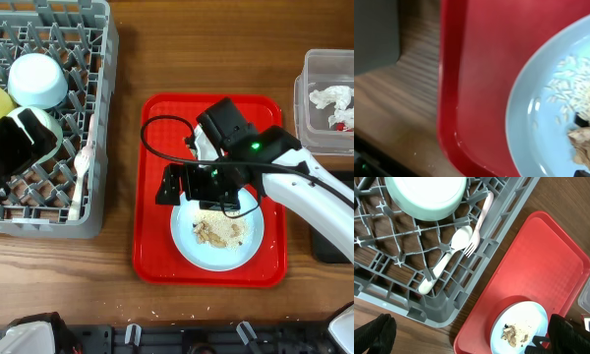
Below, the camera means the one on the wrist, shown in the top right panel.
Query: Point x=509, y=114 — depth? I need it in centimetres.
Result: Depth: 19.2 cm.
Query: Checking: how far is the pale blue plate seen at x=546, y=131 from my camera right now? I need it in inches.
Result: The depth is 7.3 in.
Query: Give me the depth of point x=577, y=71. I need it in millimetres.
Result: Close to 160 mm.
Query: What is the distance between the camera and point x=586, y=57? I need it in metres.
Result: It's roughly 0.155 m from the lens.
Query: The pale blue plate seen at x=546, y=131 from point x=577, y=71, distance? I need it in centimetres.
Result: Straight line: 5.2 cm.
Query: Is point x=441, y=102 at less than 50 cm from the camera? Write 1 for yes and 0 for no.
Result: 1
